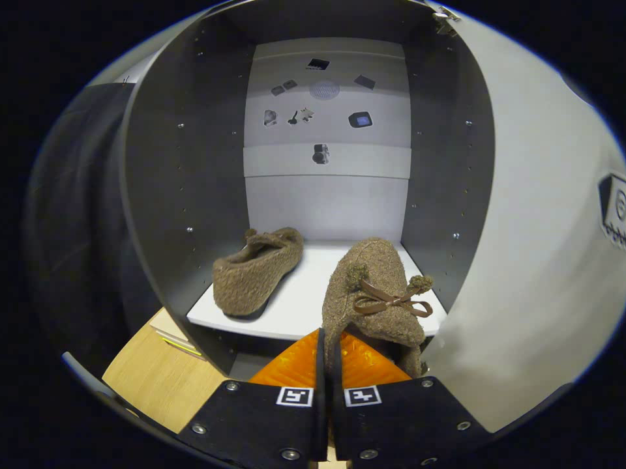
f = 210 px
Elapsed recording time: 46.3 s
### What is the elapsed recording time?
46.3 seconds

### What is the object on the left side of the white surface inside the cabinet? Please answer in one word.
Slipper

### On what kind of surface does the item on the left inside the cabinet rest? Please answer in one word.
Shelf

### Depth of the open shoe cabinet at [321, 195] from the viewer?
I'd say 43.2 centimeters.

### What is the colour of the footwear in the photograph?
The footwear is brown.

